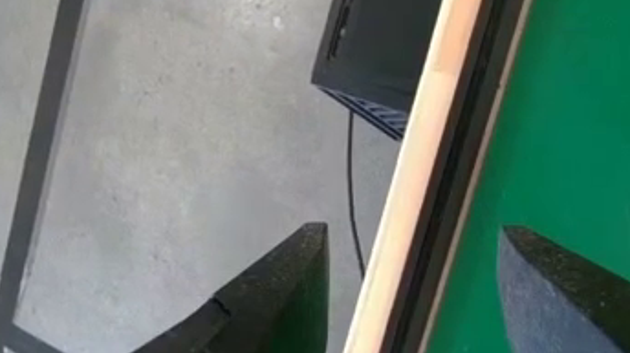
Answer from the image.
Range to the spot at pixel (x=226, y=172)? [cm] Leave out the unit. 136
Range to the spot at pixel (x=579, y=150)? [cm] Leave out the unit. 30
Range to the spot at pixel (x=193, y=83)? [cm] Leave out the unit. 137
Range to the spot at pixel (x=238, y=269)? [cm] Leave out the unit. 137
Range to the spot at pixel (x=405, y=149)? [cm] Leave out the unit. 34
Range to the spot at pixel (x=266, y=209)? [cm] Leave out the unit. 133
